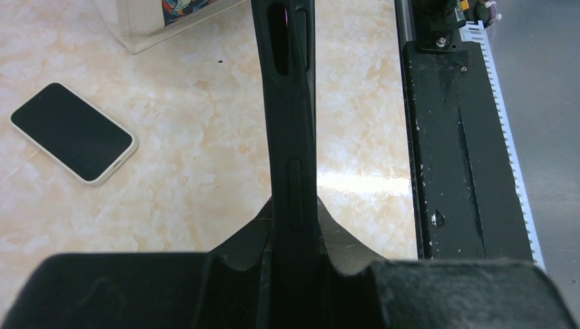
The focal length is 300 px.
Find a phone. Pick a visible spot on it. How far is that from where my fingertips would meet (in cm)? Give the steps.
Where the fingertips would meet: pixel (294, 203), depth ~ 14.9 cm
Phone: pixel (81, 137), depth ~ 34.8 cm
Forward = object depth - fingertip depth = 34.8 - 14.9 = 19.9 cm
Right of the fingertips ~ -25.4 cm
Down from the fingertips ~ -5.2 cm
Distance = sqrt(forward**2 + right**2 + down**2) = sqrt(19.9**2 + (-25.4)**2 + (-5.2)**2) = 32.7 cm
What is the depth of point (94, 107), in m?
0.364
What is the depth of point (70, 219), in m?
0.323
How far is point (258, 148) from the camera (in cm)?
36.8
